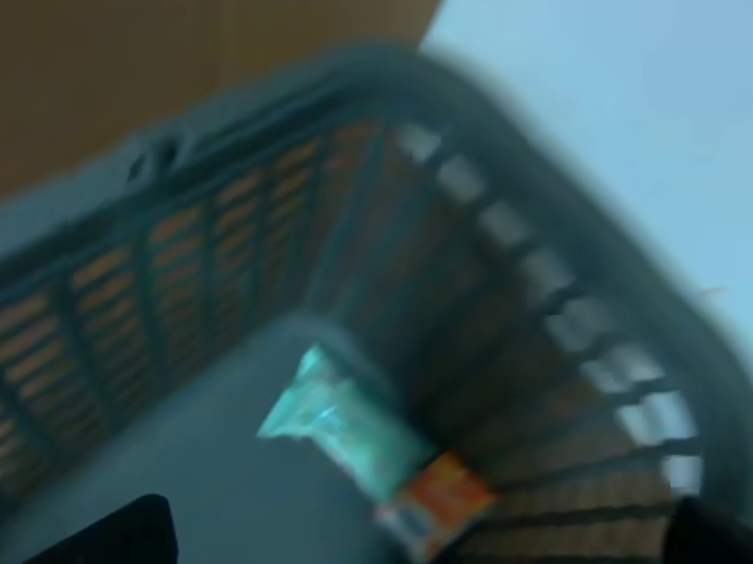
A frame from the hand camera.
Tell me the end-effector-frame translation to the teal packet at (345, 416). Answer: 52mm to the left, 174mm down and 278mm forward
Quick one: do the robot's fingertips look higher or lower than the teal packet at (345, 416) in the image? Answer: Lower
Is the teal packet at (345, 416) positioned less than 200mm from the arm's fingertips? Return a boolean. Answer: False
